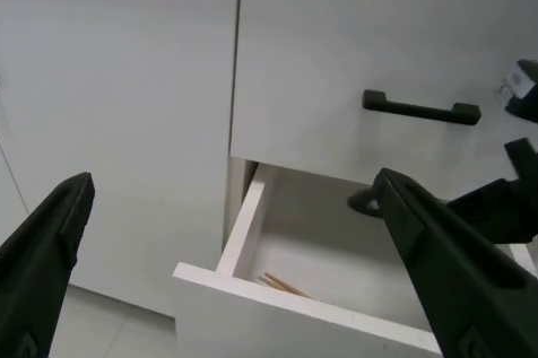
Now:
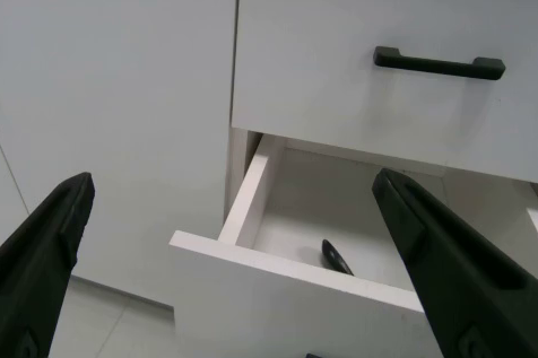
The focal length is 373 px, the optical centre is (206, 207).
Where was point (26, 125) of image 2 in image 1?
[34, 148]
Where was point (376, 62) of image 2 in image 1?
[364, 105]
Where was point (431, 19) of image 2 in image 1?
[415, 69]
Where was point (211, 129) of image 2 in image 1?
[211, 157]
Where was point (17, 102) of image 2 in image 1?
[26, 126]
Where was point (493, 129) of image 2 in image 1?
[472, 166]
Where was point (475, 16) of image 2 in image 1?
[454, 68]
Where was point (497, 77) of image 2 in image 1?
[474, 122]
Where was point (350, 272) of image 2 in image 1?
[341, 294]
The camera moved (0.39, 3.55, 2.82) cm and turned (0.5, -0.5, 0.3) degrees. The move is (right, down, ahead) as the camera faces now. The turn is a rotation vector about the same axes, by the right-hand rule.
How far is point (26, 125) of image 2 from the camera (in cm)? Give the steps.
In image 1: (34, 148)
Lens distortion: small
With the camera's turn undone = (34, 148) rotated by (-0.5, 0.5, -0.3) degrees = (38, 152)
Disparity in y = 152 - 125 = 27 px
Pixels from centre = 152 - 207 = -55 px
Depth = (focal length * move down - pixels from centre * move ahead) / disparity = (373 * 3.55 - (-55) * 2.82) / 27 = (1324.15 - (-155.1)) / 27 = 1479.25 / 27 = 54.8 cm
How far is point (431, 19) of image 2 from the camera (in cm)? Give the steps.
In image 1: (415, 69)
Lens distortion: small
With the camera's turn undone = (415, 69) rotated by (-0.5, 0.5, -0.3) degrees = (418, 71)
Disparity in y = 71 - 19 = 52 px
Pixels from centre = 71 - 207 = -136 px
Depth = (focal length * move down - pixels from centre * move ahead) / disparity = (373 * 3.55 - (-136) * 2.82) / 52 = (1324.15 - (-383.52)) / 52 = 1707.67 / 52 = 32.8 cm
